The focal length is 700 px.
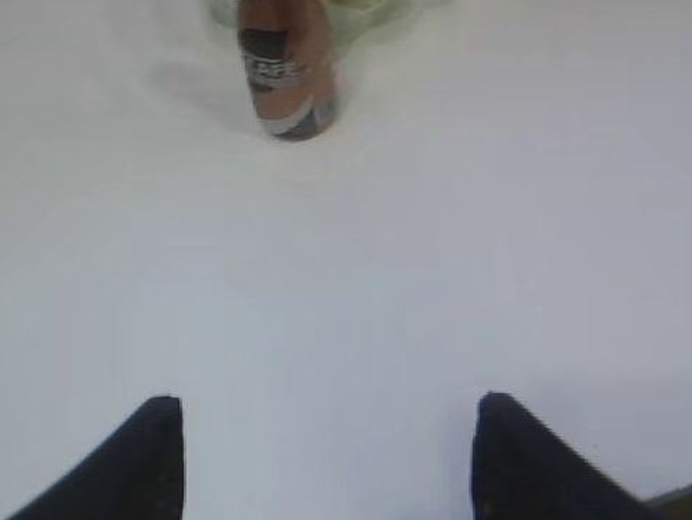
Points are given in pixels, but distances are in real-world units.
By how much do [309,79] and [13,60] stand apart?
277 mm

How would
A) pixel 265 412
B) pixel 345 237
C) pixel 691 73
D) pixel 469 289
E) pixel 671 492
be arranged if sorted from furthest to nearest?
pixel 691 73, pixel 345 237, pixel 469 289, pixel 265 412, pixel 671 492

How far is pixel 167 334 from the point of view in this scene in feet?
1.304

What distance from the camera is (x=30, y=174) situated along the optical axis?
1.577 feet

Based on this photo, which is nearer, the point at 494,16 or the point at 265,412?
the point at 265,412

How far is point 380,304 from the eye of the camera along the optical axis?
0.398 metres

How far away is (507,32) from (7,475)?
17.36 inches

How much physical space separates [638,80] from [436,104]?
0.135 m

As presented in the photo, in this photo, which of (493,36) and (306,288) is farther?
(493,36)

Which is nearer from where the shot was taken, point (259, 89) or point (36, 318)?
point (36, 318)

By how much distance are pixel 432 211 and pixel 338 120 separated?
104 millimetres

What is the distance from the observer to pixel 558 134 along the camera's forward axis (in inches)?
18.23

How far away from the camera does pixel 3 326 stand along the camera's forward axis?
408 millimetres

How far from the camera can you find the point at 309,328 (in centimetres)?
39.2

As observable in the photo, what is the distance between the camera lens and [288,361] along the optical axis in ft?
1.251

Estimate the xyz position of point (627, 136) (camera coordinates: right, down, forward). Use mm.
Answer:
(179, -79, 458)

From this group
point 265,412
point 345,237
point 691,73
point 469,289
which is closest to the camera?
point 265,412

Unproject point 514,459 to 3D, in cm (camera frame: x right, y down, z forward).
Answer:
(2.3, 2.8, 9.8)

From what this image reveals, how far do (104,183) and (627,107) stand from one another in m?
0.352

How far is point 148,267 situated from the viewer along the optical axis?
1.398 feet

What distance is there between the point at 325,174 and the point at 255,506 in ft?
0.708

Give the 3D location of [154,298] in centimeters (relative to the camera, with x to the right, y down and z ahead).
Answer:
(-11.4, 2.3, 41.2)

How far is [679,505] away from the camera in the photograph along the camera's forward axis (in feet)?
1.067
